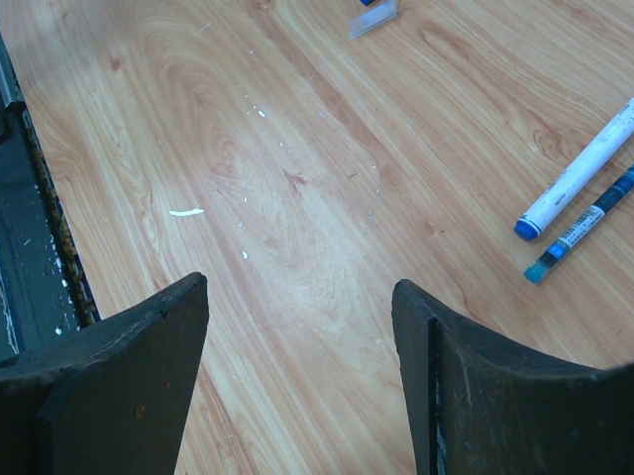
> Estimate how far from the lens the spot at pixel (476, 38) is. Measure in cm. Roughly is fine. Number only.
32
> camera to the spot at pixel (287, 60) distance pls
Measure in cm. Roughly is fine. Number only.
37
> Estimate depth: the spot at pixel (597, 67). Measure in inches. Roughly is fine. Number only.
11
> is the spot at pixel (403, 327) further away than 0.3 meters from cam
no
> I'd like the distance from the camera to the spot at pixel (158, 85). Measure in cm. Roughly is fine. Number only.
42
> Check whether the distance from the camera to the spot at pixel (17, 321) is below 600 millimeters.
yes
